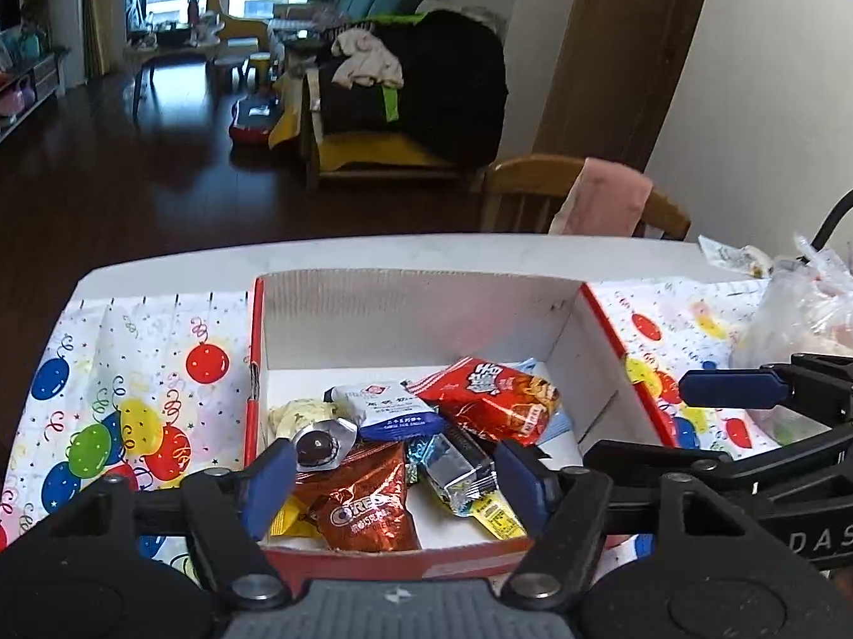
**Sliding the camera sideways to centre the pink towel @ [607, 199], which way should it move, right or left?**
right

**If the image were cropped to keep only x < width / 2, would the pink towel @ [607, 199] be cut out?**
yes

